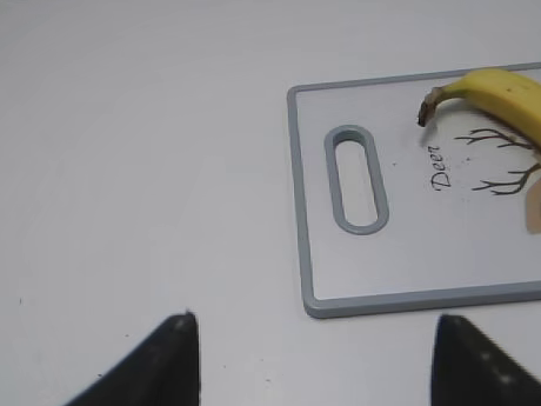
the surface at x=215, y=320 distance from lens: 379 millimetres.
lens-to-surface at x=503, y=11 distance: 563 millimetres.
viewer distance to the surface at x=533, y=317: 358 millimetres.
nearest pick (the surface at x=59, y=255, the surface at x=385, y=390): The surface at x=385, y=390.
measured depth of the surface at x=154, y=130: 505 millimetres.
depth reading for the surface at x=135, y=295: 398 millimetres.
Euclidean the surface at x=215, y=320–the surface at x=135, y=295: 60 millimetres.
